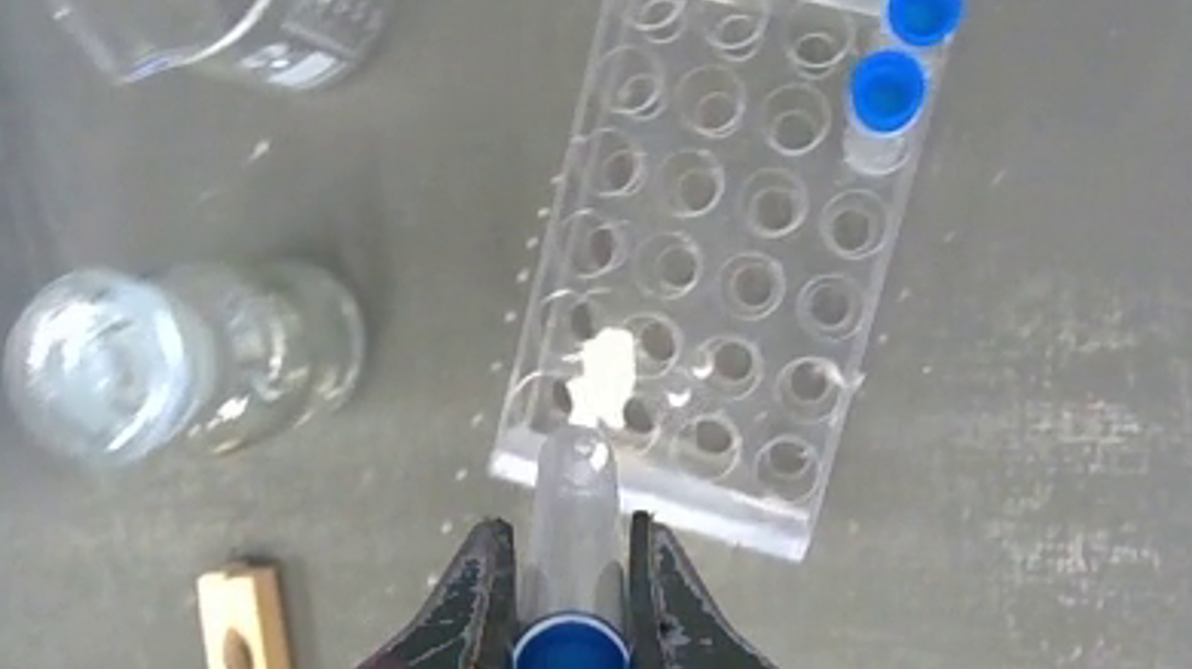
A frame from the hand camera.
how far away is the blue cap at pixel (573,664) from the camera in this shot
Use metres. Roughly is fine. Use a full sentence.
The camera is separated from the blue cap at pixel (573,664) by 0.12 m.

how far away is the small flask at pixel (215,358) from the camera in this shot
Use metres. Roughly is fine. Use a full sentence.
The camera is separated from the small flask at pixel (215,358) by 0.24 m.

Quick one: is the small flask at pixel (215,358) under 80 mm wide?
Yes.

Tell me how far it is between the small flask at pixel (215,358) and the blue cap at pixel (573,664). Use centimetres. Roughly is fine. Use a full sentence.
The direct distance between the small flask at pixel (215,358) and the blue cap at pixel (573,664) works out to 15 cm.

